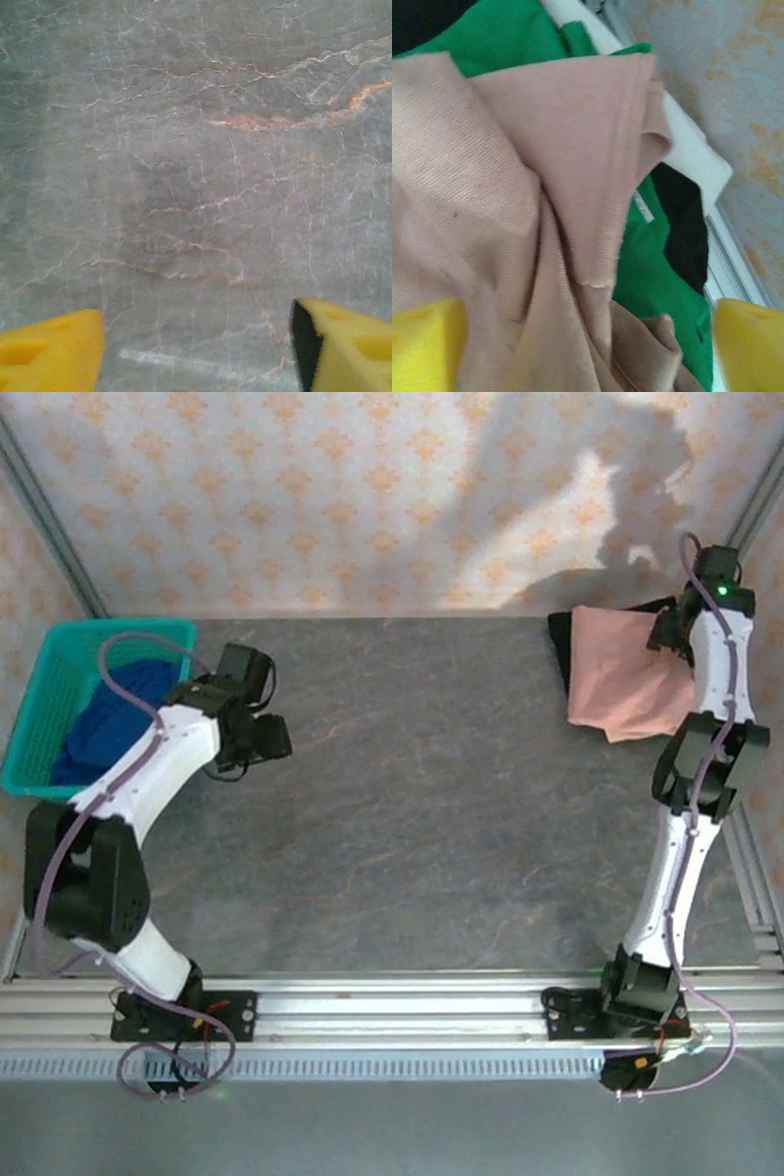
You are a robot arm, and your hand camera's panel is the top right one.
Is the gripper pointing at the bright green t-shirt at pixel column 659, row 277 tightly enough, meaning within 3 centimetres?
no
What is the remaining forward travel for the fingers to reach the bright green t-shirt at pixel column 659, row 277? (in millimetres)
48 millimetres
